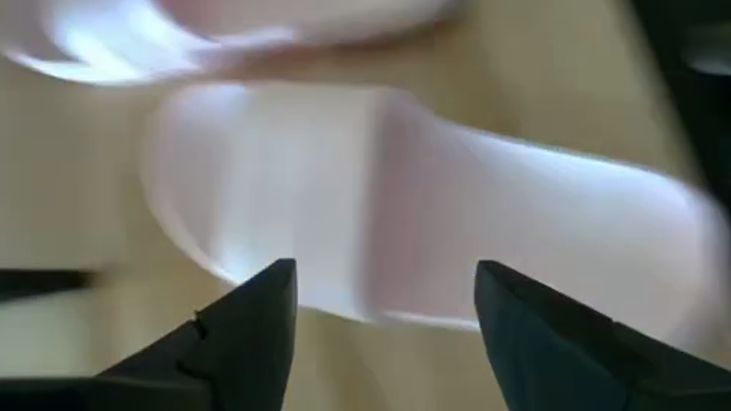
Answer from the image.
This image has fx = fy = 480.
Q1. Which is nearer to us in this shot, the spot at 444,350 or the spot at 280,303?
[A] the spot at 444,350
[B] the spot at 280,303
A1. B

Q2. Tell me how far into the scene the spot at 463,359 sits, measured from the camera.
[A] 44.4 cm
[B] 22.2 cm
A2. B

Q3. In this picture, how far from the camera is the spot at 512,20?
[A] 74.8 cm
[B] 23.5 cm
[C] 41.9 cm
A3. B

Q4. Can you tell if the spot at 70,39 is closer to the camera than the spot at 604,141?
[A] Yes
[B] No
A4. B

